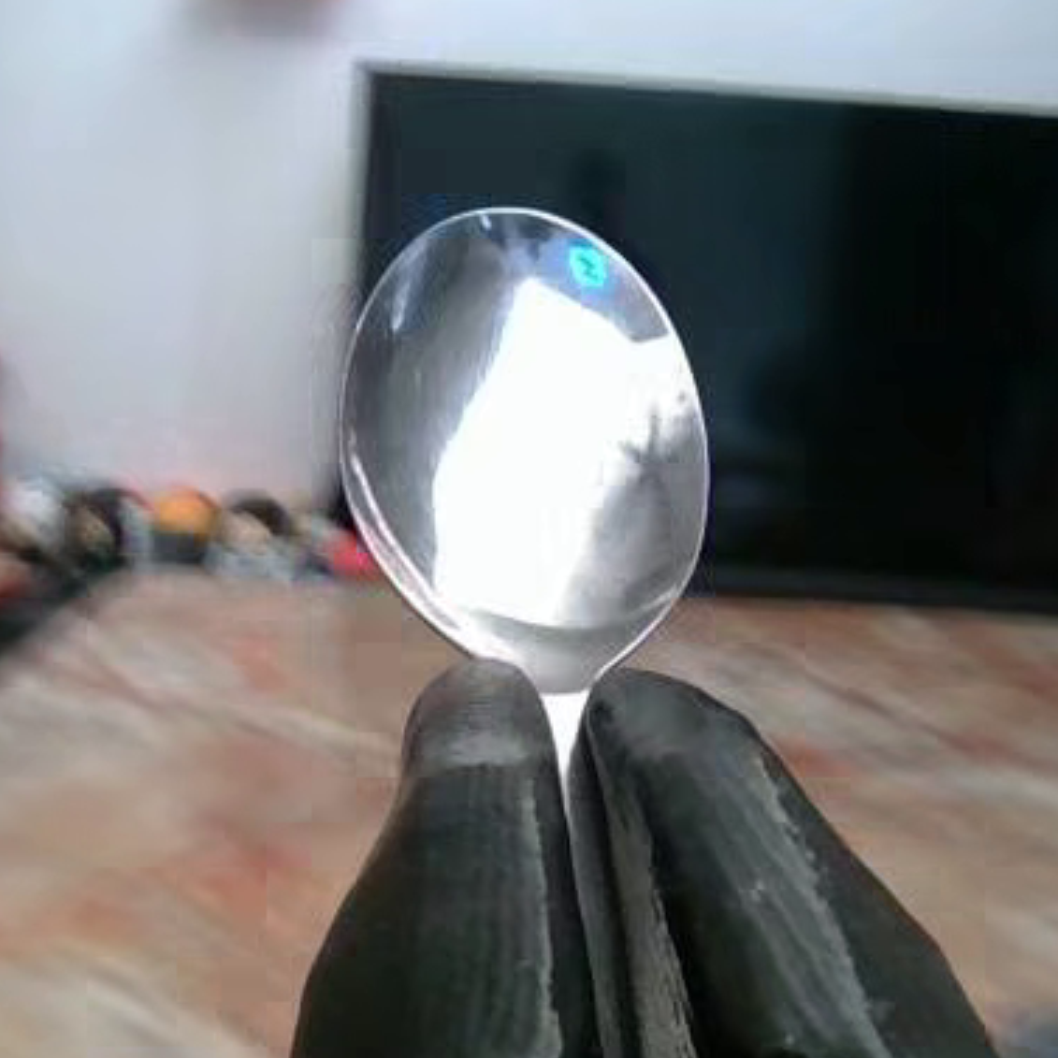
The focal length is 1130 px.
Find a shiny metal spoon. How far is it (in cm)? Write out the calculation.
Pixel: (523, 444)
Opposite edges: (378, 284), (677, 600)
Apparent span = √((677 − 378)² + (600 − 284)²) = 435 px
True span ≈ 4.8 cm
Depth = focal length × true span ÷ apparent span = 1130 × 4.8 ÷ 435 = 12.5 cm
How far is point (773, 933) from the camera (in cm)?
6.2
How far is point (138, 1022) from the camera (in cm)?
35.4
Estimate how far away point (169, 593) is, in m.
0.904
